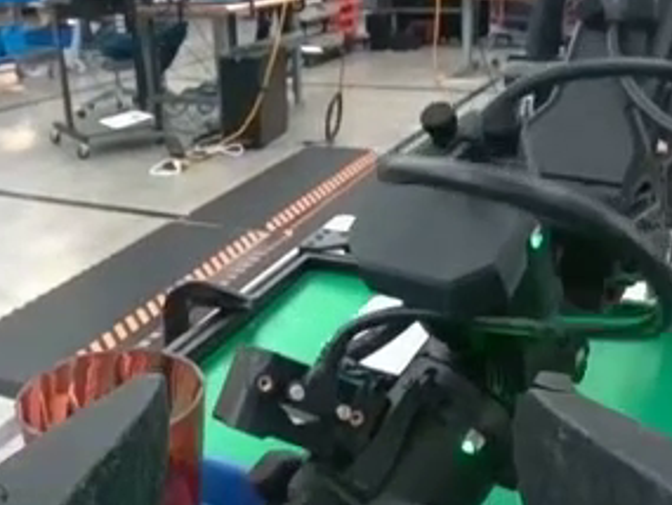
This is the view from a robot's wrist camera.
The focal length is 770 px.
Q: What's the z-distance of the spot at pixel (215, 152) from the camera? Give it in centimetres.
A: 496.2 centimetres
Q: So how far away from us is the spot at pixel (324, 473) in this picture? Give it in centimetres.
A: 28.3 centimetres
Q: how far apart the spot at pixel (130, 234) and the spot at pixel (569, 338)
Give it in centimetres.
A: 346.8 centimetres
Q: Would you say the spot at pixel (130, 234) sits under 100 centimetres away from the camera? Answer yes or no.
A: no
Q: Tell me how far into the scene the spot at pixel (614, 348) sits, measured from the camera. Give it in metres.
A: 0.682 metres
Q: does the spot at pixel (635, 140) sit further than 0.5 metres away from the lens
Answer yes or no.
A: no
